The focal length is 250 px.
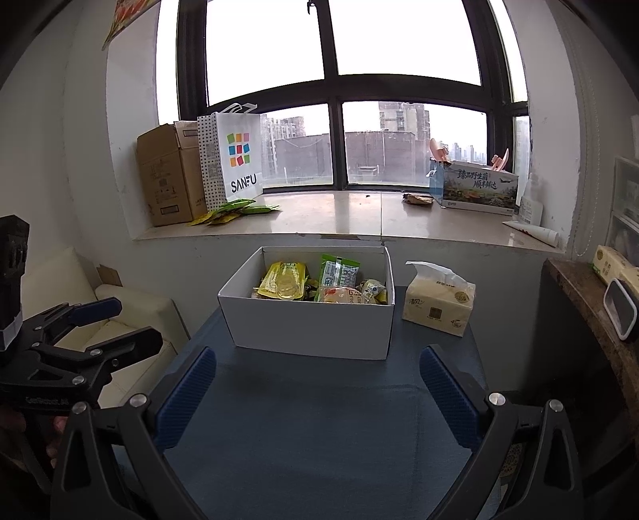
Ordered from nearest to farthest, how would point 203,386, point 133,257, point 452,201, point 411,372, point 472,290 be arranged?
point 203,386, point 411,372, point 472,290, point 452,201, point 133,257

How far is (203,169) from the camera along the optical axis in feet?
2.657

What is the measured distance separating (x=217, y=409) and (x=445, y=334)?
16.98 inches

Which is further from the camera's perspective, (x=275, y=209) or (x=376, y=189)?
(x=376, y=189)

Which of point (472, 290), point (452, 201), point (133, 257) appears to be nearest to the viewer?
point (472, 290)

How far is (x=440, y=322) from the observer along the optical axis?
42.0 centimetres

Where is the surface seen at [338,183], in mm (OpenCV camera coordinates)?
(101, -414, 1032)

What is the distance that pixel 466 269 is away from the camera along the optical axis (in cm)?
51.2

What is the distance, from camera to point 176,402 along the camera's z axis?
71 mm

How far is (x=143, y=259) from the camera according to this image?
796mm

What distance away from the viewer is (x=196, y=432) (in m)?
0.286

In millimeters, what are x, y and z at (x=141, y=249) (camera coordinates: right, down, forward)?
(-666, -103, 772)

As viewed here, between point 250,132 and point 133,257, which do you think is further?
point 250,132

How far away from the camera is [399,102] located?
801mm

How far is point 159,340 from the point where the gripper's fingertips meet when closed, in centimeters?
10.2

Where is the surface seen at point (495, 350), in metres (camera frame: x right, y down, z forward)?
(0.570, 0.233, 0.597)

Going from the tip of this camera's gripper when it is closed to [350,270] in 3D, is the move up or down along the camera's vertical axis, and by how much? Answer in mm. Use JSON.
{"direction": "up", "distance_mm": 48}

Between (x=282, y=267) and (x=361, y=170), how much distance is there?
28.33 inches

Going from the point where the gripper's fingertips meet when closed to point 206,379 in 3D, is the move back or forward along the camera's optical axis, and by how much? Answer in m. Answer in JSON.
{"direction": "back", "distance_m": 0.033}

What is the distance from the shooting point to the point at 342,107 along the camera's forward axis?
0.871 m

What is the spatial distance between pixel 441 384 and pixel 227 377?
385mm

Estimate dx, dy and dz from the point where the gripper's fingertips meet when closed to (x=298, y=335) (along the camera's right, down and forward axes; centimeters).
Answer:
(-2.9, 6.0, 26.8)

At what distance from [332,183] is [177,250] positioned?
72.1cm

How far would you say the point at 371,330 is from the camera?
0.362 meters

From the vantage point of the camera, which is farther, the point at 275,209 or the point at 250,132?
the point at 250,132

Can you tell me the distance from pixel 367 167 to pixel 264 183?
502mm

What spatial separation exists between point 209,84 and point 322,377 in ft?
4.610
